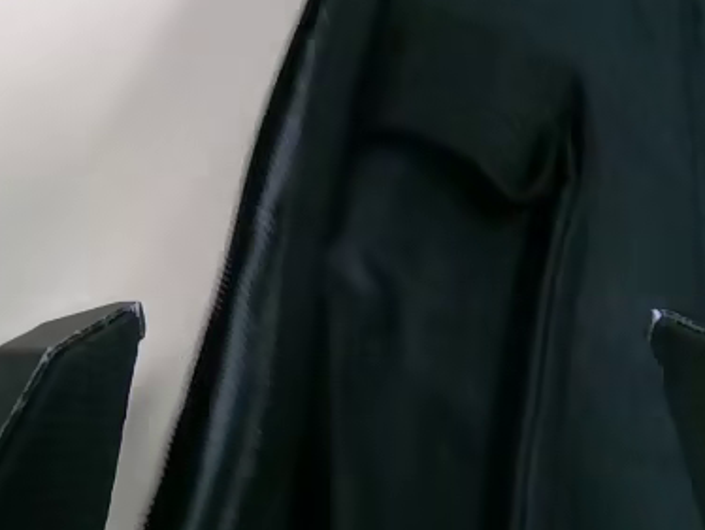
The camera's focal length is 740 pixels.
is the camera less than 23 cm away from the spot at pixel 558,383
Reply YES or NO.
YES
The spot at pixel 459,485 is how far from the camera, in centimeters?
approx. 12.6 cm
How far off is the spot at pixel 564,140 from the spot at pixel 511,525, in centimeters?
approx. 8.4 cm
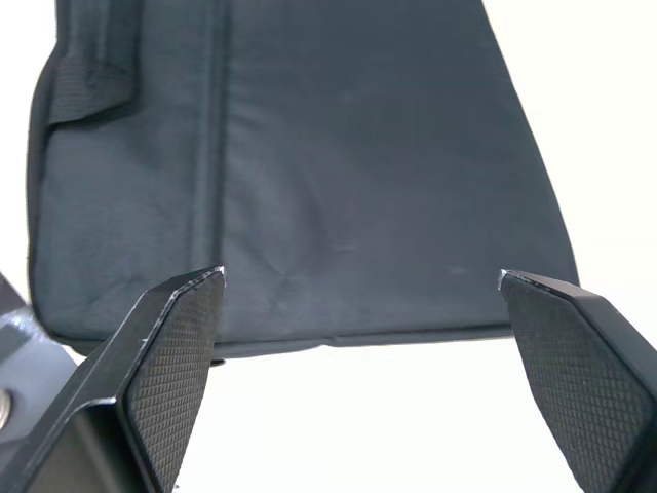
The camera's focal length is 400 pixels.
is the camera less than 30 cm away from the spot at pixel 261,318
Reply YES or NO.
YES
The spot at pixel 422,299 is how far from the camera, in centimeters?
approx. 20.5 cm
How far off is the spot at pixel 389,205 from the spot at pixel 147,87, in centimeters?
approx. 17.0 cm
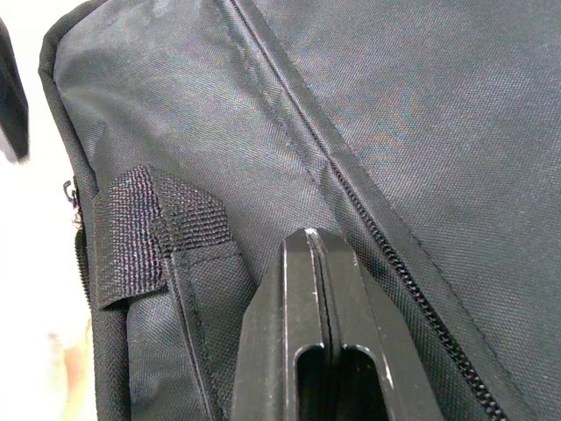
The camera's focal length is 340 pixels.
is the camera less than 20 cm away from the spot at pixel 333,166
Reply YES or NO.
YES
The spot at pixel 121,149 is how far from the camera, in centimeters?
approx. 12.7 cm
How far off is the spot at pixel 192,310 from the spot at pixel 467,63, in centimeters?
approx. 11.6 cm
